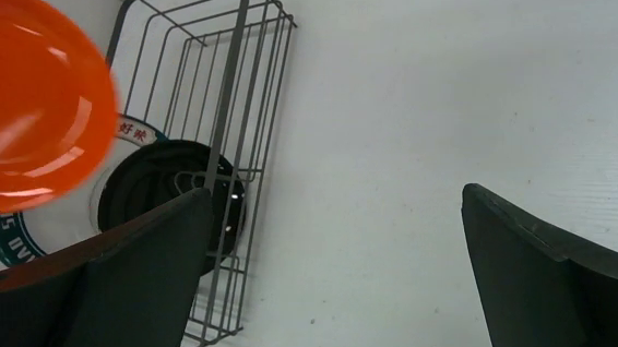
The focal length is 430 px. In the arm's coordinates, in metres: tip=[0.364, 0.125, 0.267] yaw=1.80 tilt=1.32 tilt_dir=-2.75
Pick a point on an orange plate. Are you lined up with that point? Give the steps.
Orange plate: at (57, 93)
Spot straight below the gripper: (511, 261)
Error right in the picture ≈ -0.196 m
Error up in the picture ≈ 0.091 m
Picture right, in the arm's axes = (cos(yaw), sin(yaw)) = (cos(1.80), sin(1.80)) = (-0.227, 0.974)
Picture up, in the arm's axes = (-sin(yaw), cos(yaw)) = (-0.974, -0.227)
Move = error right * picture right + error up * picture up = -0.196 * (-0.227, 0.974) + 0.091 * (-0.974, -0.227) = (-0.044, -0.212) m
Goal = tip + move = (0.364, 0.125) + (-0.044, -0.212) = (0.320, -0.087) m
Distance to move = sqrt((-0.044)^2 + (-0.212)^2) = 0.217 m
Lined up (within 0.02 m)? 0.217 >= 0.02, so no
